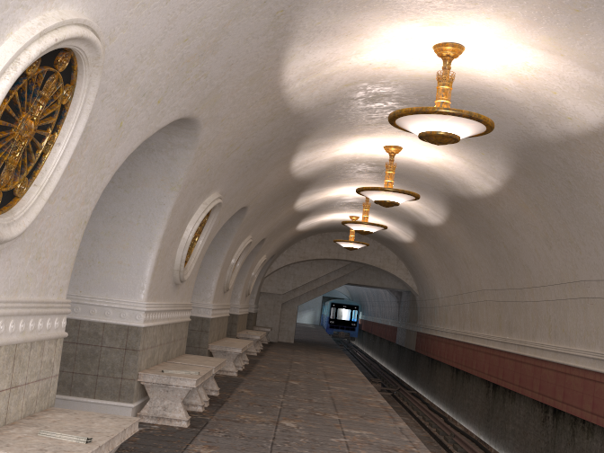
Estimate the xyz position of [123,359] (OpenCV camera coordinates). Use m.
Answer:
(-1.82, 1.36, 8.09)

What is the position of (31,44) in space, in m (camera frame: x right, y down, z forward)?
(-1.17, -0.79, 3.47)

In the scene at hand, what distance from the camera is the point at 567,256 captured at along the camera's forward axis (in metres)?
11.3

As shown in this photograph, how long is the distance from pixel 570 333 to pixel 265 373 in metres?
6.04

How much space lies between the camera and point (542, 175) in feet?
34.1

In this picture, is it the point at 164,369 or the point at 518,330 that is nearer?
the point at 164,369

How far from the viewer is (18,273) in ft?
14.6

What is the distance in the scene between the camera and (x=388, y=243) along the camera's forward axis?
25.5 meters

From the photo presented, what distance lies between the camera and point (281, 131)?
9710 millimetres

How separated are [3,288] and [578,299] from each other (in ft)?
29.5

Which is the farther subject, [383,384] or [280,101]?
[383,384]

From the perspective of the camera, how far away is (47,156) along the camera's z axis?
4.32 metres

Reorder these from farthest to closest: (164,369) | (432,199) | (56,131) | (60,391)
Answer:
(432,199) → (164,369) → (60,391) → (56,131)

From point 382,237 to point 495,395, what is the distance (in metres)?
9.70

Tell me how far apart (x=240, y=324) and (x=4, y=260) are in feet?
55.7

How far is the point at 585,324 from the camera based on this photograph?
36.4ft

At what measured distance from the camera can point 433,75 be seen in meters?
8.65

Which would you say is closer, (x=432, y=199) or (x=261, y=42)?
(x=261, y=42)

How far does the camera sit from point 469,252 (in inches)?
668

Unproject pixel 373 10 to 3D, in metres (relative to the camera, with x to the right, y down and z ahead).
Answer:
(0.59, -1.79, 6.65)

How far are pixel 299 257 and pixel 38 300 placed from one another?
22.0 m

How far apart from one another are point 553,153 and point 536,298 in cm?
446

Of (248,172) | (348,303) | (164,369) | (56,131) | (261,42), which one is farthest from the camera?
(348,303)
